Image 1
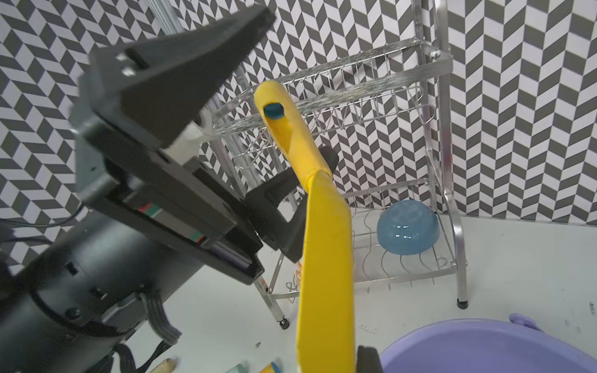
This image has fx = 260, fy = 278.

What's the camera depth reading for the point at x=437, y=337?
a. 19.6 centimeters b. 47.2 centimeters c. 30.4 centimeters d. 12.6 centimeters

a

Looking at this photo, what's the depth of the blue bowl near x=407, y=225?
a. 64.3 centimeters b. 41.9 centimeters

b

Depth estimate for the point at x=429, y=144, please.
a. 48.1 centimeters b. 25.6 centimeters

a

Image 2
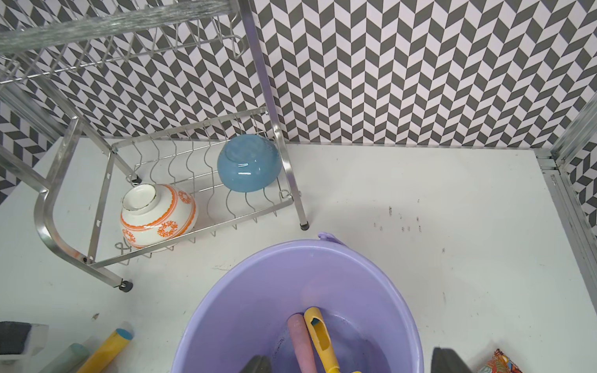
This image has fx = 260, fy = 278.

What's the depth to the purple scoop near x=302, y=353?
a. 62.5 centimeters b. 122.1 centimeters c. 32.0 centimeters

c

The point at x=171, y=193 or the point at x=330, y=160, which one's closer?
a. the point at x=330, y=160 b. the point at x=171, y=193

b

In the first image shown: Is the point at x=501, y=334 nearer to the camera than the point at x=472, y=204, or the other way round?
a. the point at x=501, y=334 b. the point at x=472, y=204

a

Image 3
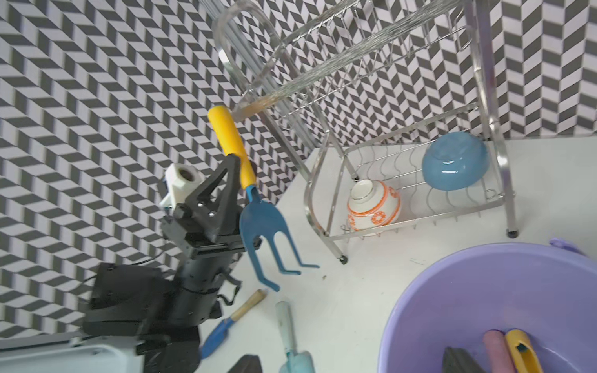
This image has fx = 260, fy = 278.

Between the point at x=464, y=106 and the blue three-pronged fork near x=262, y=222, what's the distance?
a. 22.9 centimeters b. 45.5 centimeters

b

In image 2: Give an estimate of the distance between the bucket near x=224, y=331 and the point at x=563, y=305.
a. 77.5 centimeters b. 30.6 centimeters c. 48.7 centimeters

c

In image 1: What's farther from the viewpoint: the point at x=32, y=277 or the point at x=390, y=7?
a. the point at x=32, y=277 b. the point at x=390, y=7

b

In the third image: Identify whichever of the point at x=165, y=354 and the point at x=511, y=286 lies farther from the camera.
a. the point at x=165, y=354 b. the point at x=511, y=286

a

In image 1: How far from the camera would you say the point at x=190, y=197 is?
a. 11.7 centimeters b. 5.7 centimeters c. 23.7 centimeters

a

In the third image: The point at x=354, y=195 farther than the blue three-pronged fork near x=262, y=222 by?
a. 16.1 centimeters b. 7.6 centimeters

a

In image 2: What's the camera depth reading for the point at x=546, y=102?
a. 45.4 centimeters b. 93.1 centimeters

a

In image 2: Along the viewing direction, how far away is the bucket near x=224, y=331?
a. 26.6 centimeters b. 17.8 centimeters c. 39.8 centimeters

a

